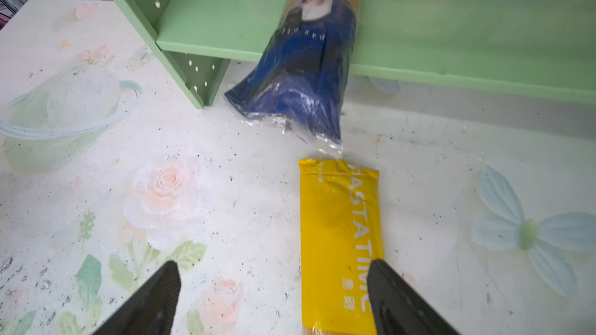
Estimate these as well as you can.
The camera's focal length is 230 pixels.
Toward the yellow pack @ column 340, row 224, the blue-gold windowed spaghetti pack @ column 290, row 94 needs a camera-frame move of 2.2 inches to the right, 4.0 inches down and 3.5 inches forward.
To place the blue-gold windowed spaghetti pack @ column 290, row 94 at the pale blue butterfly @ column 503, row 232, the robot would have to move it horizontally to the right in the image.
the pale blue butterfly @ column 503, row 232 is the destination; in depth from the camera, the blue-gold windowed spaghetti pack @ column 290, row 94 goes farther
